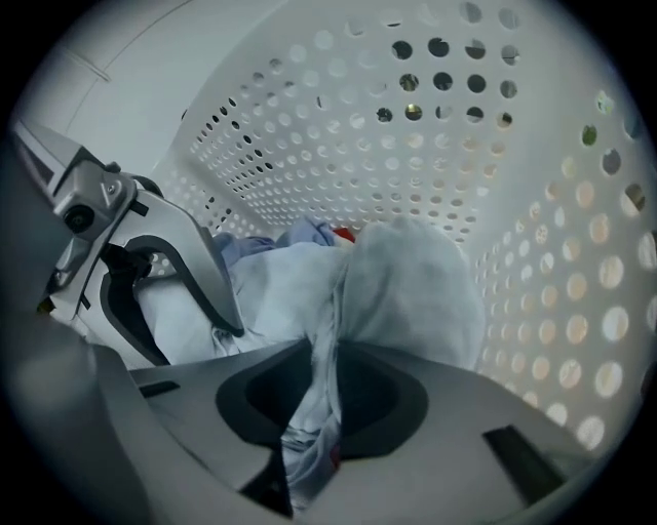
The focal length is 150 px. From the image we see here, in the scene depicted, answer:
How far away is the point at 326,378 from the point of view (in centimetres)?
9.4

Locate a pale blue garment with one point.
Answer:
(411, 288)

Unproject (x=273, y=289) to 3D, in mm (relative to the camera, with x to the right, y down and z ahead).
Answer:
(-43, 22, 116)

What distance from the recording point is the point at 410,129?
7.0cm

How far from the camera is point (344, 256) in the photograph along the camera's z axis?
0.127 m

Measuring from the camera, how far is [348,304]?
0.110 meters

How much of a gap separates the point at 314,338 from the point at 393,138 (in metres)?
0.147

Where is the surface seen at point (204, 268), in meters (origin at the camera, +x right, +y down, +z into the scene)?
(-0.069, 0.004, 0.073)

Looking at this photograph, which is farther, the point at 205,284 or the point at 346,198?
the point at 346,198

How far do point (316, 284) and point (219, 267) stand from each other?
0.226 feet

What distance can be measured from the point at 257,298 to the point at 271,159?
130 millimetres

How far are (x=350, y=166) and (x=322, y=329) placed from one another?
12.8 centimetres

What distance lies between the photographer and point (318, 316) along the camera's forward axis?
110 mm

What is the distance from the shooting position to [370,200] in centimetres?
13.6

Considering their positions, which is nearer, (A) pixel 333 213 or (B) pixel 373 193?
(B) pixel 373 193

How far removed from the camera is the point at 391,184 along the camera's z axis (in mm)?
112

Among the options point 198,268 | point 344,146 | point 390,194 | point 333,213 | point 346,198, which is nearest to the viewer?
point 198,268

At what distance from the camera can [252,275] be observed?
0.123 meters
